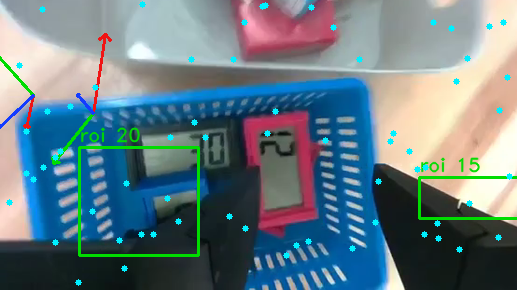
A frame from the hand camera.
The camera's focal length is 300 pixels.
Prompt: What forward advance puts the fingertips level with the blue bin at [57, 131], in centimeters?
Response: 2.1 cm

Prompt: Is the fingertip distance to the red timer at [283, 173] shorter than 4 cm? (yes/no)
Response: no

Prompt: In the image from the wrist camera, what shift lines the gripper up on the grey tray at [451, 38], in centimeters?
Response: right 6.9 cm, then up 4.5 cm

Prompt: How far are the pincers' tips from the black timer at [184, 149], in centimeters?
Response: 9.0 cm

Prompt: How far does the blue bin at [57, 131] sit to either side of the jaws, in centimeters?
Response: left 11.0 cm

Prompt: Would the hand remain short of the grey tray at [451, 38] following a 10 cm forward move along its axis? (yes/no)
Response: no

